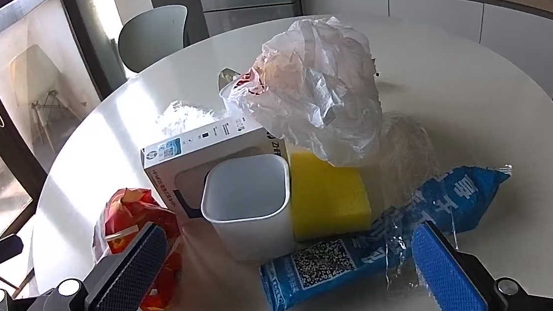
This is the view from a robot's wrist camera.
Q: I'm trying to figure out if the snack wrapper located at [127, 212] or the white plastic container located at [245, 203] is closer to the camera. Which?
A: The snack wrapper.
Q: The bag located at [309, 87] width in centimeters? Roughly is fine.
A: Approximately 11 centimetres.
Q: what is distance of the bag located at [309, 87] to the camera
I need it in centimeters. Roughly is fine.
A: Approximately 22 centimetres.
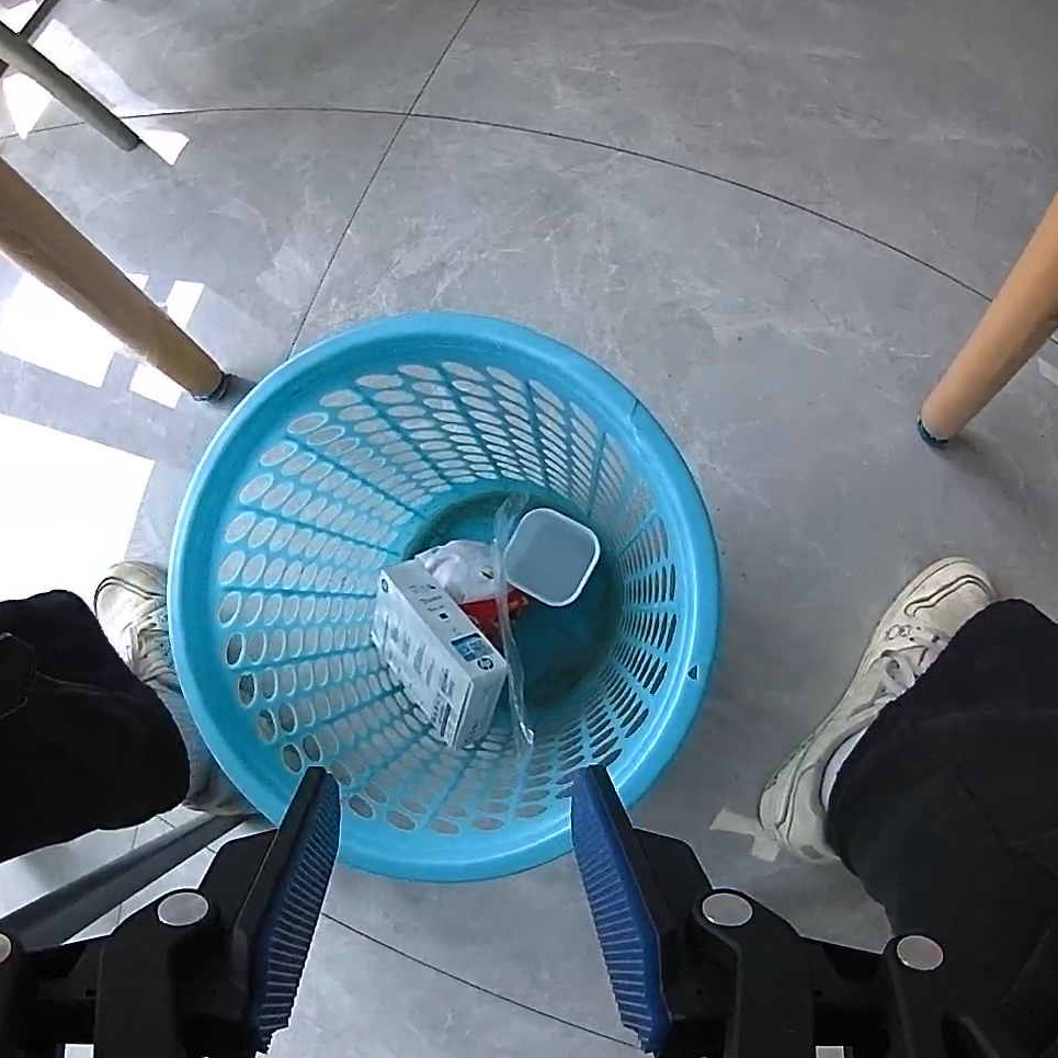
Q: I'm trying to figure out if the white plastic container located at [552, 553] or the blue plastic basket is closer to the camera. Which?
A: The blue plastic basket.
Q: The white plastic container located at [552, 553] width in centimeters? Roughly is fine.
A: Approximately 6 centimetres.
